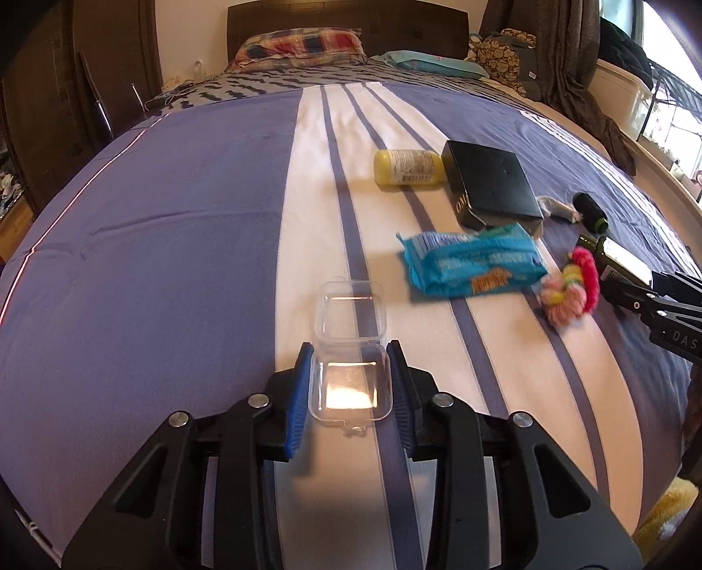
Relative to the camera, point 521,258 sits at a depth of 13.5 cm.
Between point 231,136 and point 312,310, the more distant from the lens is point 231,136.
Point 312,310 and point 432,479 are 9.8 cm apart.
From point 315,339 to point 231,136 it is 33.5 cm.
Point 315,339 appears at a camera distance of 12.6 cm.
